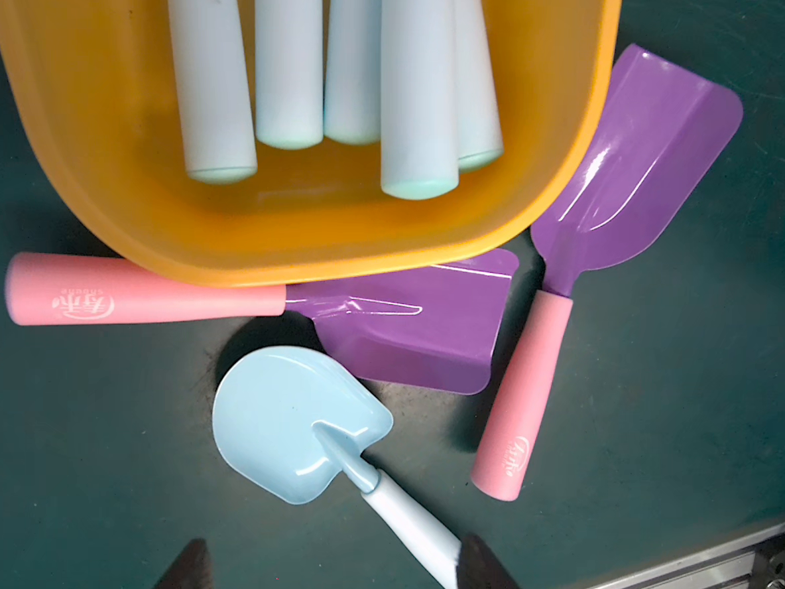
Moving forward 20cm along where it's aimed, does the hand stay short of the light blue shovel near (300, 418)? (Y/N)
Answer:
N
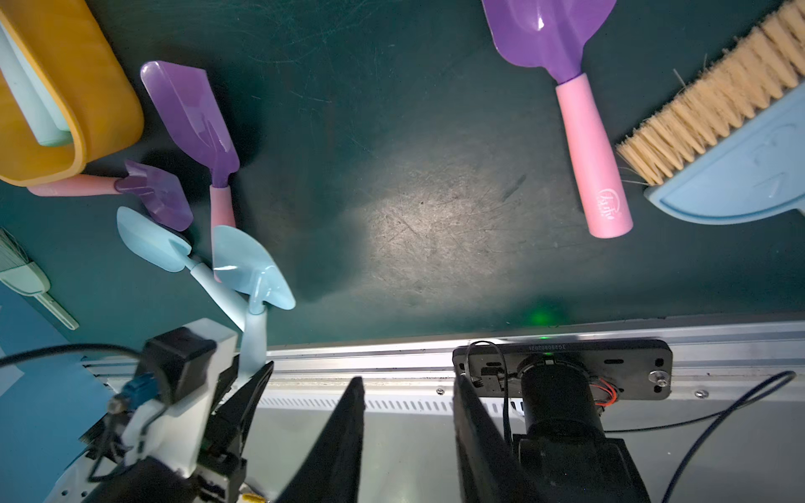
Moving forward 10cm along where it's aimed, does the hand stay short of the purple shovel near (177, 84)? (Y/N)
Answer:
Y
